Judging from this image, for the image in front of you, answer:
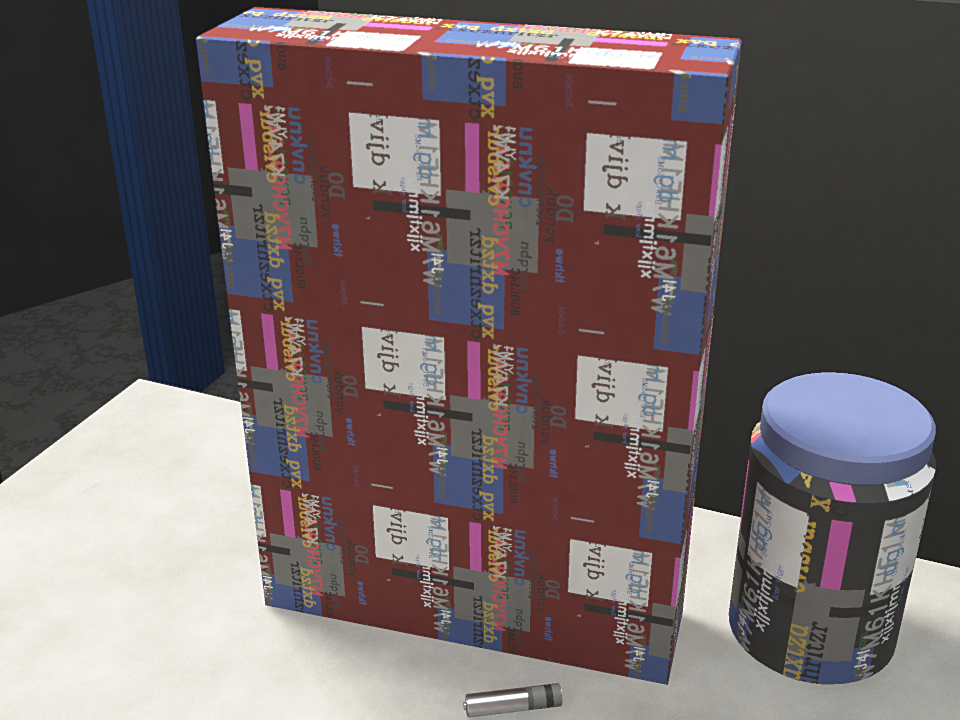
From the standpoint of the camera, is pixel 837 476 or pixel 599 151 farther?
pixel 837 476

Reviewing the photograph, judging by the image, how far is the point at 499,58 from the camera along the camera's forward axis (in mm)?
436

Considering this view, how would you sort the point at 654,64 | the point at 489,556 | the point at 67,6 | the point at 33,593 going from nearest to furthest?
the point at 654,64
the point at 489,556
the point at 33,593
the point at 67,6

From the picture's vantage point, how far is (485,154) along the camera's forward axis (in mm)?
455

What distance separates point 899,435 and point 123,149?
66.35 inches

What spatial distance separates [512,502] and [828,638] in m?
0.16

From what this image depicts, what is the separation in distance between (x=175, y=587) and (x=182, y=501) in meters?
0.08

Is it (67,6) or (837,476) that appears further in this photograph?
(67,6)

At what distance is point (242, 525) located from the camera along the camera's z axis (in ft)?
2.19

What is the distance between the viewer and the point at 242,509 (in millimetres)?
682

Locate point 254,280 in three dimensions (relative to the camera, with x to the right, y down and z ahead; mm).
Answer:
(-98, -35, 513)

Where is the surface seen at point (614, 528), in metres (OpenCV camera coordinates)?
(0.060, 0.075, 0.523)

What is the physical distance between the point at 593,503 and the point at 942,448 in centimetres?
51.5

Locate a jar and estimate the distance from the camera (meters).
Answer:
(831,526), 0.509 meters

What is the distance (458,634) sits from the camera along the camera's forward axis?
1.904 feet

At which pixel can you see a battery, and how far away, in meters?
(513,700), 0.539 meters

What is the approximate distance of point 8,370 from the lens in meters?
2.34

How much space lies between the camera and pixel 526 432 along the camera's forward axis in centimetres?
51.2

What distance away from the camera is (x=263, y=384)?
0.54 metres
